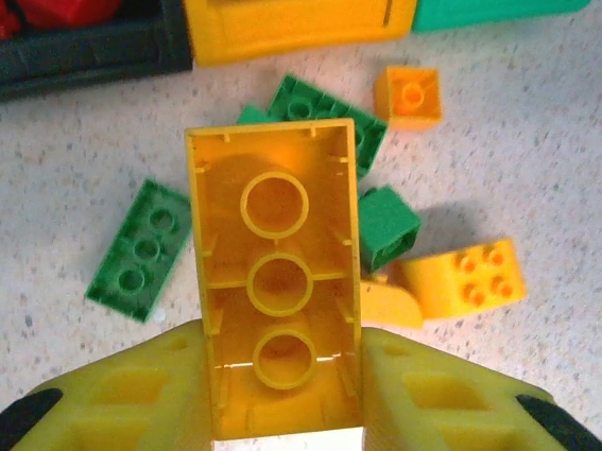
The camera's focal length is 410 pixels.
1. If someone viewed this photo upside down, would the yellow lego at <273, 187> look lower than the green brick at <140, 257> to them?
yes
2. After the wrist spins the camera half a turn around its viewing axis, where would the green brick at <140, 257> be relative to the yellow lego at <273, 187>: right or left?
right
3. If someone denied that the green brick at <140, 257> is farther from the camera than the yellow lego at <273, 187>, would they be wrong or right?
wrong
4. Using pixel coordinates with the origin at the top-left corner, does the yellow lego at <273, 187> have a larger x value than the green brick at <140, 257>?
yes
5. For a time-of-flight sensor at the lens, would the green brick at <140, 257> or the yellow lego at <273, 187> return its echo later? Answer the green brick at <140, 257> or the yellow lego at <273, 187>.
the green brick
